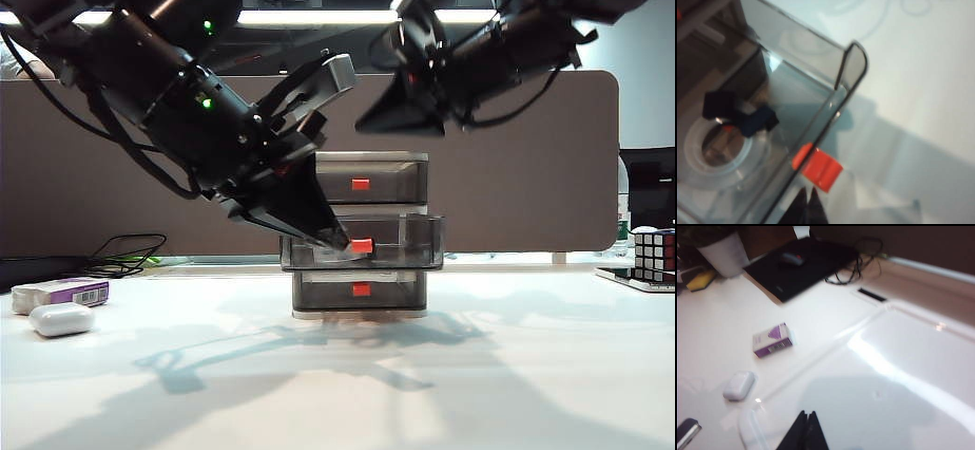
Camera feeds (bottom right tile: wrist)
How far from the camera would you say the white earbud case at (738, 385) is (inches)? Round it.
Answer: roughly 15 in
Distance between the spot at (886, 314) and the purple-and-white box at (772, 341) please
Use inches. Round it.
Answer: roughly 9 in
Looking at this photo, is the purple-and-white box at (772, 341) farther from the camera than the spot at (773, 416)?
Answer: yep
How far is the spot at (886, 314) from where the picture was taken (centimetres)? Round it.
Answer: roughly 43 cm
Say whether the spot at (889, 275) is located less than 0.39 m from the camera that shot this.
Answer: nope
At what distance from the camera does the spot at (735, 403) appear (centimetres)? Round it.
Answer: roughly 37 cm
